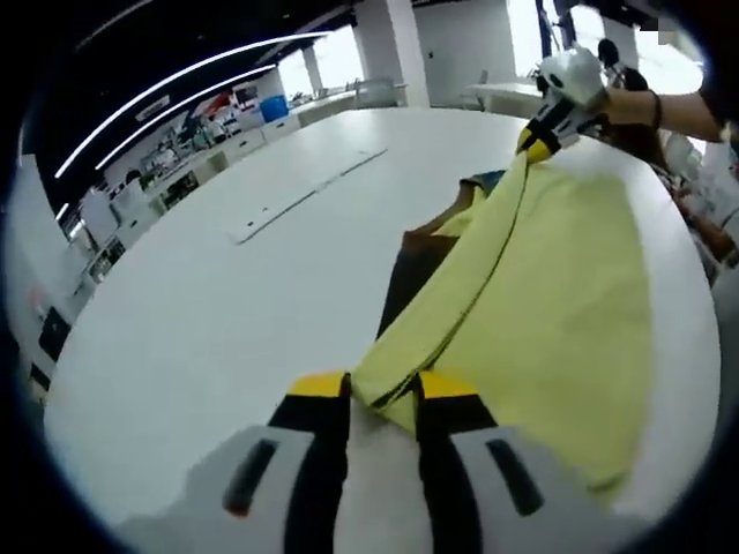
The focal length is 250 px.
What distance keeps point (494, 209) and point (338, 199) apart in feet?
0.612

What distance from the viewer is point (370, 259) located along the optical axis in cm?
20.5

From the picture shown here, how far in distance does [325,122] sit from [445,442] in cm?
99.4

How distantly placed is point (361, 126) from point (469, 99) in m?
2.767

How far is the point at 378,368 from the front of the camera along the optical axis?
0.123 m

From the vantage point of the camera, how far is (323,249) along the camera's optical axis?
0.226 m

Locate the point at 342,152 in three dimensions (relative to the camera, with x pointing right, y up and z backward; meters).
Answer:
(-0.072, 0.231, -0.436)

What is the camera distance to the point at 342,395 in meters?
0.095

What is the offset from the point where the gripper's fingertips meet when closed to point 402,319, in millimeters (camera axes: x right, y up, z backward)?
(16, 22, -17)

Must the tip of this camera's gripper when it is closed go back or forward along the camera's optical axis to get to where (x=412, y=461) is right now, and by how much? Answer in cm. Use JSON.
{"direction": "back", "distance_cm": 2.9}

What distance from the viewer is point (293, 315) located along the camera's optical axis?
0.177 m

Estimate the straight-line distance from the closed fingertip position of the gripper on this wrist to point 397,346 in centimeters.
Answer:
1.7

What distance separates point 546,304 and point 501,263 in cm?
4.7

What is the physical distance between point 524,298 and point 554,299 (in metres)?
0.026

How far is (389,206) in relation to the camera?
0.258 m

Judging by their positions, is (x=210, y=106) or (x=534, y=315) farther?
(x=210, y=106)

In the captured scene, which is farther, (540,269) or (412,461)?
(540,269)

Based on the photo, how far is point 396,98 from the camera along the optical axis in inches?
87.63

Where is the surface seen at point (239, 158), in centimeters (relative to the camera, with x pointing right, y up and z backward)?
(-122.5, 98.4, -172.2)

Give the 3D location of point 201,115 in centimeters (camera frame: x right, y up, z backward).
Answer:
(-409.8, 357.2, -361.3)

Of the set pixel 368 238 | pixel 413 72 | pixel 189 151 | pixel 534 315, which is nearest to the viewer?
pixel 534 315

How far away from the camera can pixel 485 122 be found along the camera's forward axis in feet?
1.575

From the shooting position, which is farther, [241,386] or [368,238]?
[368,238]

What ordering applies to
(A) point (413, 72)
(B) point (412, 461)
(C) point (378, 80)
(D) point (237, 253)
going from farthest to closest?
(A) point (413, 72) > (C) point (378, 80) > (D) point (237, 253) > (B) point (412, 461)

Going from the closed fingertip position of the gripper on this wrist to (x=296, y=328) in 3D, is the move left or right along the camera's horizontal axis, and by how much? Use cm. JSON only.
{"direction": "left", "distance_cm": 5.8}

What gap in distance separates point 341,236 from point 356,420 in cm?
17.1

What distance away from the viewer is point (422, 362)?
0.123 m
